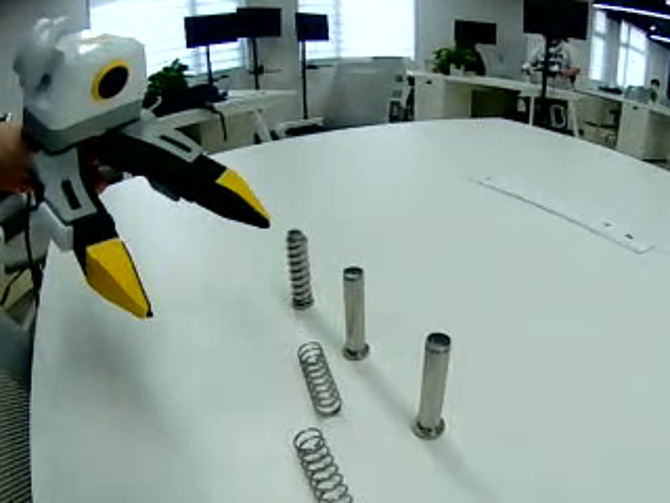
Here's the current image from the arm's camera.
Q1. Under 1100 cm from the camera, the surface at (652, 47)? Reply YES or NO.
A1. YES.

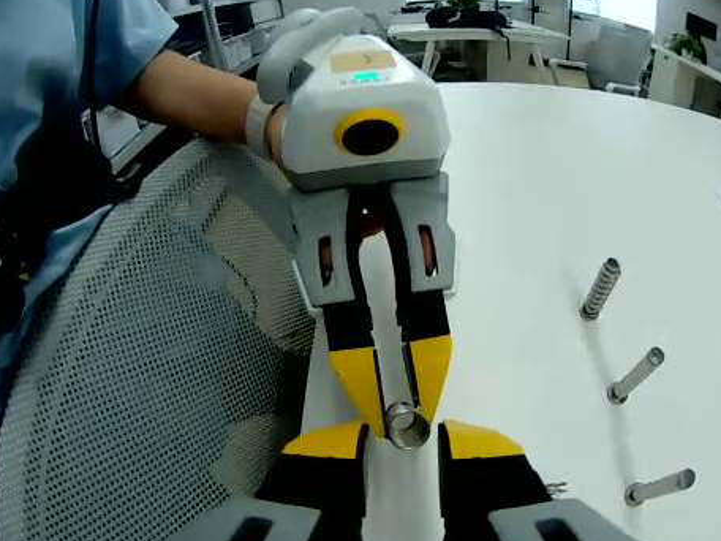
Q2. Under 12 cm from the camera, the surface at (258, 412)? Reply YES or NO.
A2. NO.

